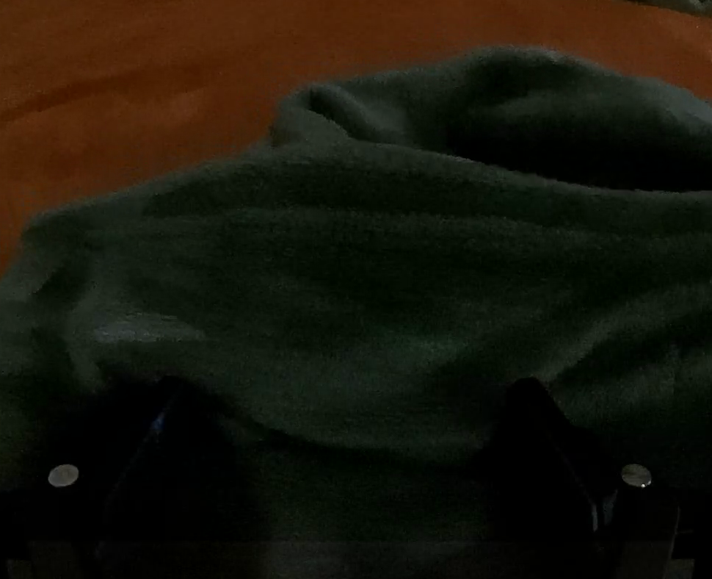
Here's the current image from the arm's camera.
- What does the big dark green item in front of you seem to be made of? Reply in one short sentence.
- It seems to be made of soft, fuzzy fleece fabric.
- how far between the spot at column 287, row 365 and the fuzzy dark green fleece garment at column 426, row 274
Use a full sentence.
- The 3D distance between the spot at column 287, row 365 and the fuzzy dark green fleece garment at column 426, row 274 comes to 4 centimeters.
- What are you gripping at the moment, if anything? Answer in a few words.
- Nothing; the jaws are open.
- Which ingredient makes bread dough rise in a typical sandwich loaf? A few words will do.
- Yeast
- Work out how far the spot at column 262, row 476 is from the spot at column 433, row 223. Use a full sentence.
- Measured in 3D, the distance from the spot at column 262, row 476 to the spot at column 433, row 223 is 8 centimeters.
- Find the distance between the spot at column 178, row 216 and the spot at column 476, row 379. Use a full sentence.
- Going straight from the spot at column 178, row 216 to the spot at column 476, row 379 covers 9 centimeters.
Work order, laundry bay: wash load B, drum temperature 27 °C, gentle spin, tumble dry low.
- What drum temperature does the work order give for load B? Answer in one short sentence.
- The drum temperature for load B is 27 °C.
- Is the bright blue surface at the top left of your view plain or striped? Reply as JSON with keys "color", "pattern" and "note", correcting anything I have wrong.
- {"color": "orange", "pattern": "plain", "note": "The surface at the top left is a brownish orange, not bright blue."}
